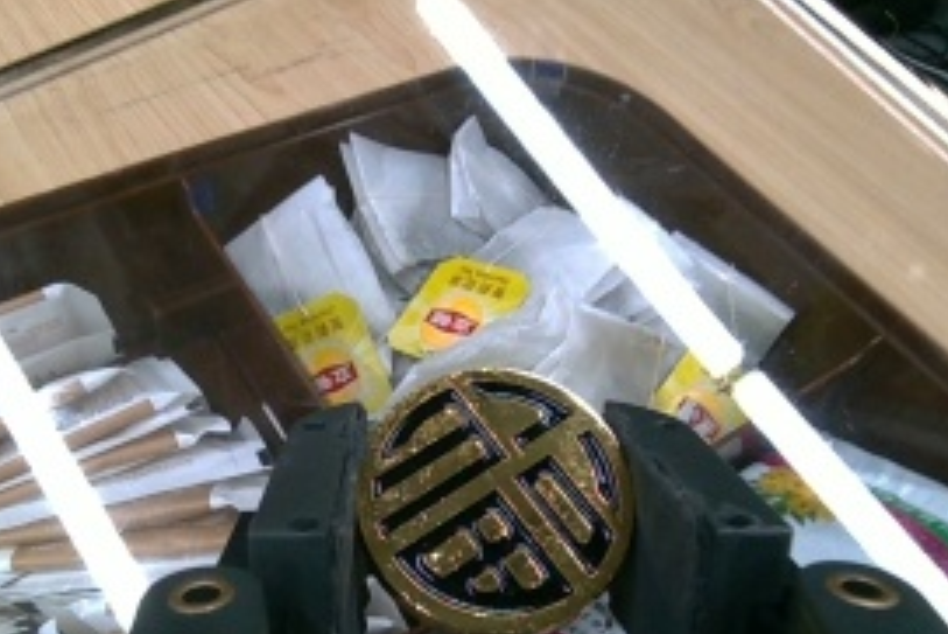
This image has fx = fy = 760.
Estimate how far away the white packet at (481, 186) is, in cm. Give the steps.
Actual size ≈ 2.7 cm
Endpoints: (451, 153), (512, 220)
Size in pixels = √((512 - 451)² + (220 - 153)²) = 91 px
Depth = focal length · actual size / size in pixels = 760 · 2.7 / 91 = 22.5 cm
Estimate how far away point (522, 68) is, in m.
0.22
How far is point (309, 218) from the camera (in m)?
0.20
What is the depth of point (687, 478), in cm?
8.3
